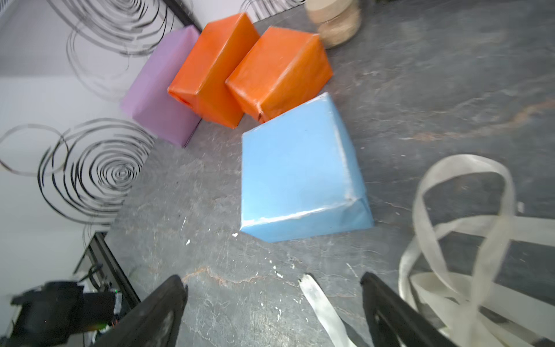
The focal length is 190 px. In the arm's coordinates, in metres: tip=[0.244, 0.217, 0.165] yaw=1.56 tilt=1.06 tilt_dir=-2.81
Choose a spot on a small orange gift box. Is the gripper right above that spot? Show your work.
Small orange gift box: at (228, 38)
Going straight down, the gripper lands at: (344, 287)
Error right in the image ~ -0.120 m
Error up in the image ~ 0.372 m
Image right, in the arm's axes = (cos(yaw), sin(yaw)) = (cos(1.56), sin(1.56)) = (0.011, 1.000)
Image up, in the arm's axes = (-sin(yaw), cos(yaw)) = (-1.000, 0.011)
Move = error right * image right + error up * image up = -0.120 * (0.011, 1.000) + 0.372 * (-1.000, 0.011) = (-0.373, -0.116) m
Target = tip + move = (0.244, 0.217) + (-0.373, -0.116) = (-0.129, 0.101) m
Distance to move = sqrt((-0.373)**2 + (-0.116)**2) = 0.391 m
Lined up (within 0.02 m)? 0.391 >= 0.02, so no
